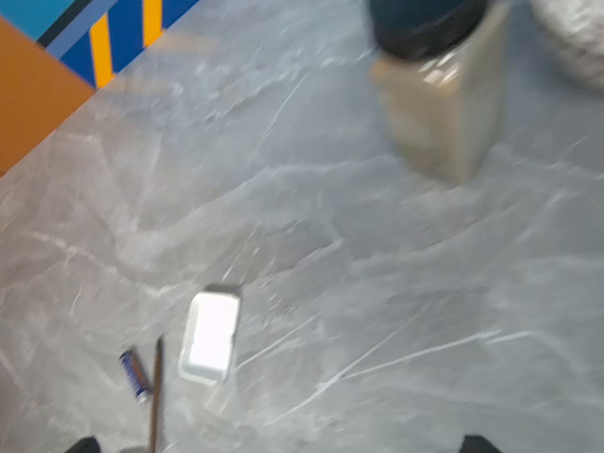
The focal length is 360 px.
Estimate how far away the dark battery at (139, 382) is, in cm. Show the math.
True size ≈ 4.1 cm
Endpoints: (126, 351), (147, 401)
Size in the image = √((147 - 126)² + (401 - 351)²) = 54 px
Distance = focal length · true size / size in the image = 360 · 4.1 / 54 = 27.3 cm
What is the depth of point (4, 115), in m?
0.46
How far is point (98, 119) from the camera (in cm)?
44.0
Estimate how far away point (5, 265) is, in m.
0.45
